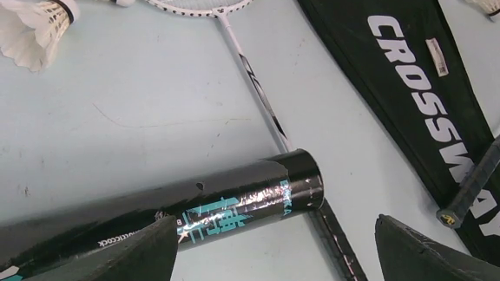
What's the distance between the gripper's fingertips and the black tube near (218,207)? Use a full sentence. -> The gap from the gripper tips to the black tube near (218,207) is around 154 millimetres.
